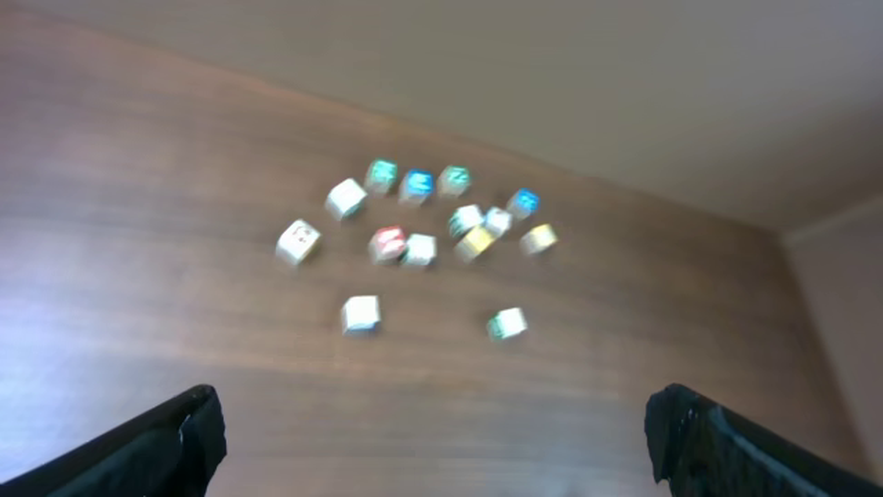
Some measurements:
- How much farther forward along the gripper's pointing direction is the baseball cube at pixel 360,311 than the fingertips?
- Looks like 34.7 cm.
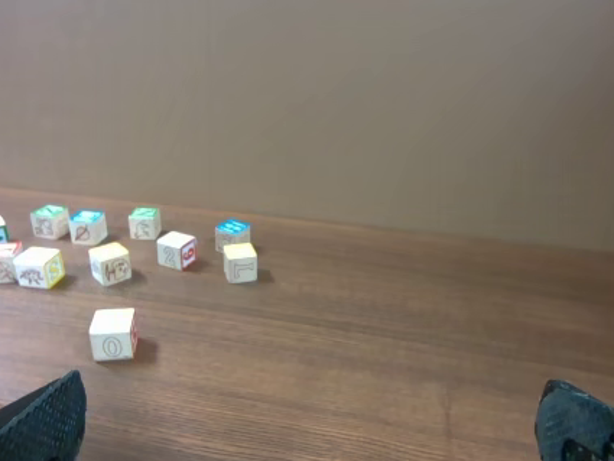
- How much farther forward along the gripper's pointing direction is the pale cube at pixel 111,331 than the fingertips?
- Looks like 22.1 cm.
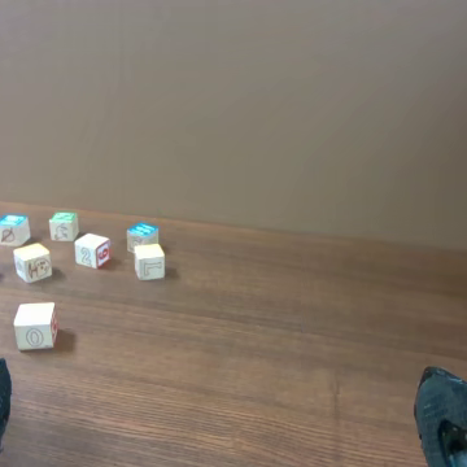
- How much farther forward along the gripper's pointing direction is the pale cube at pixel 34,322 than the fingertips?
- Looks like 22.1 cm.
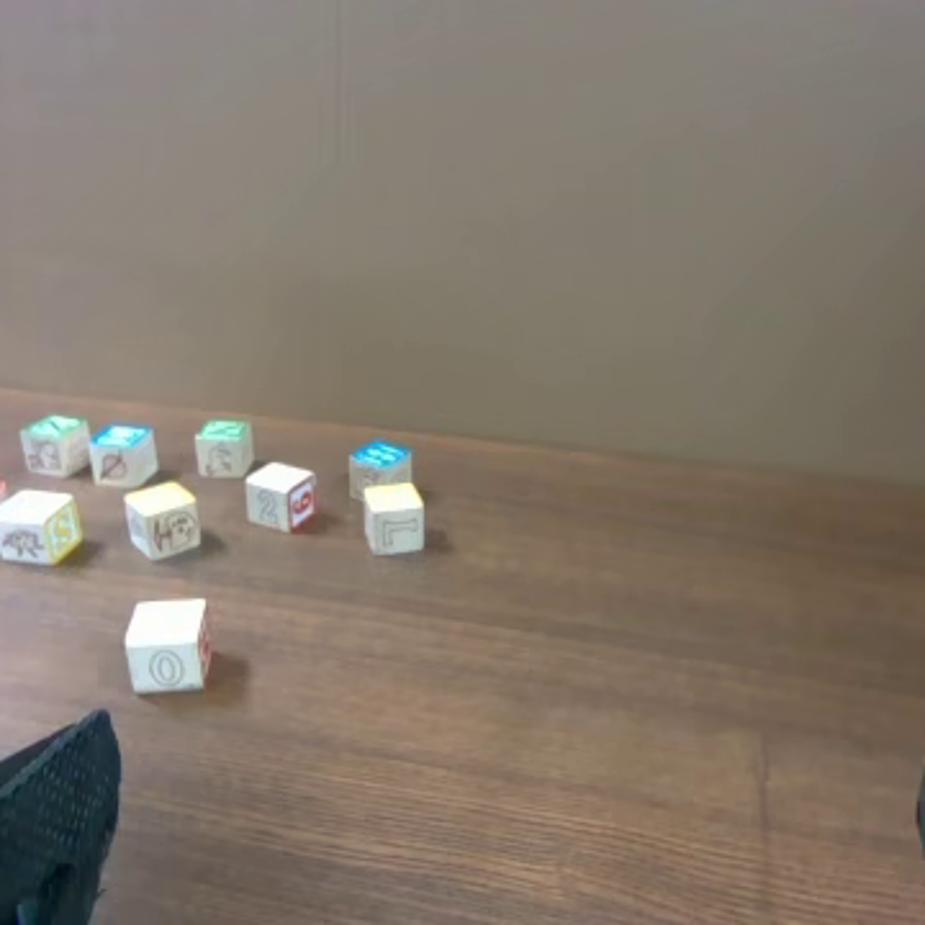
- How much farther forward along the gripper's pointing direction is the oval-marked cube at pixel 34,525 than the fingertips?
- Looks like 31.7 cm.
